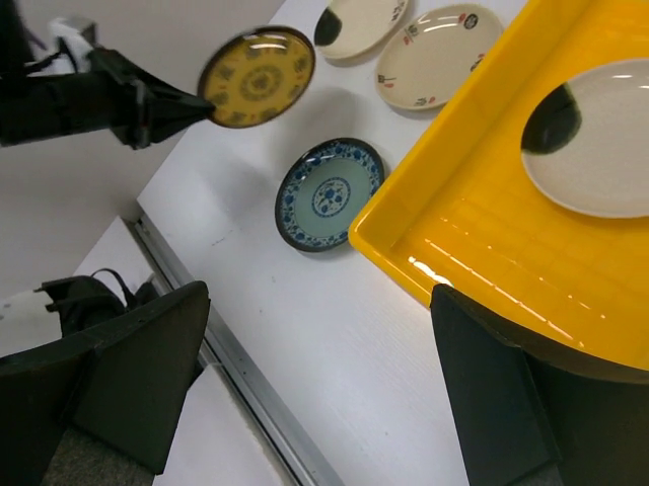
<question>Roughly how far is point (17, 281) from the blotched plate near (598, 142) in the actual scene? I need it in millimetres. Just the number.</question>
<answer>863</answer>
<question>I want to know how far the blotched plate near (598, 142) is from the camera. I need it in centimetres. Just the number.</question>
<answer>34.4</answer>
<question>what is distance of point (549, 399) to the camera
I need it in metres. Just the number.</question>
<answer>0.067</answer>
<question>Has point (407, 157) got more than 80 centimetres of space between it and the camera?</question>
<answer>no</answer>
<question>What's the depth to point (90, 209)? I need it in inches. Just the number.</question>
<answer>27.4</answer>
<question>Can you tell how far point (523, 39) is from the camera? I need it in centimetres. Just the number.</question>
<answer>37.5</answer>
